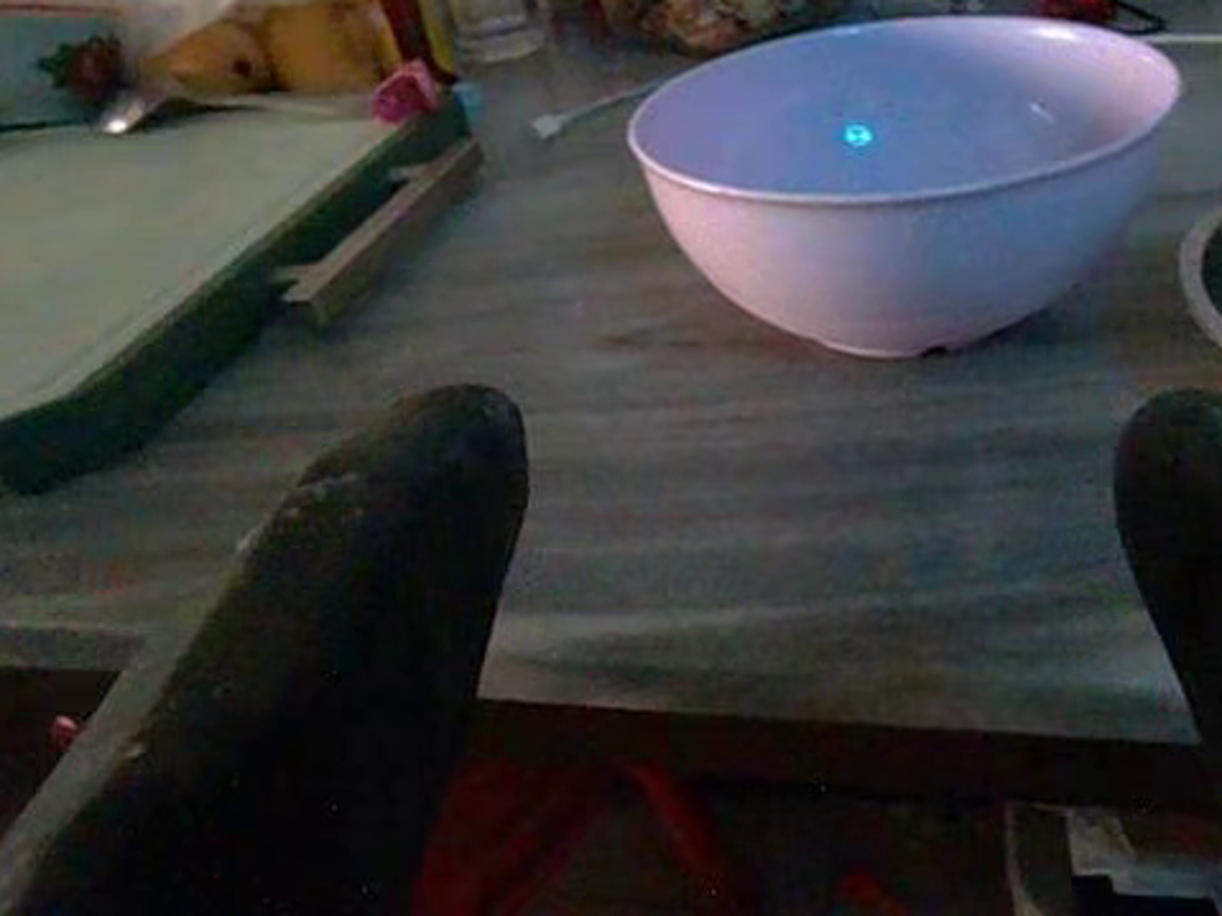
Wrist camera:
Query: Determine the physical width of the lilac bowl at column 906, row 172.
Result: 11.2 centimeters or so.
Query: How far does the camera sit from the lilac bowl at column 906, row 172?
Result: 31.0 centimeters.
